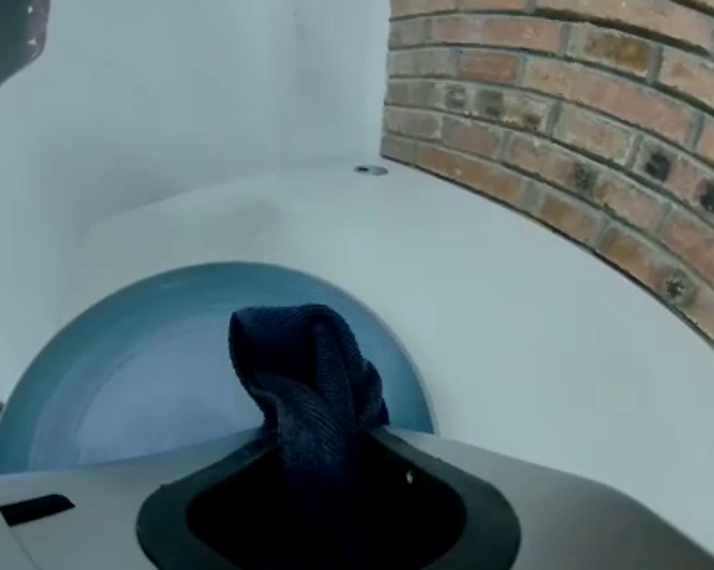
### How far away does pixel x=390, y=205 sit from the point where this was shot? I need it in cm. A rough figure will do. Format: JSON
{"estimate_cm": 39}

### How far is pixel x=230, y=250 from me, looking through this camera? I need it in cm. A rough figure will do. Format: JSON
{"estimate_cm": 27}

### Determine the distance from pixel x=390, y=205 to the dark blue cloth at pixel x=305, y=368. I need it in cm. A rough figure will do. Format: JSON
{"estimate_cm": 32}

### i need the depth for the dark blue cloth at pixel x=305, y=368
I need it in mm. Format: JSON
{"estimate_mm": 106}

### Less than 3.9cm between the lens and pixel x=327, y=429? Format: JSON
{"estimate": false}

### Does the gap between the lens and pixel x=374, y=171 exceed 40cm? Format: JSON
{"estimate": true}

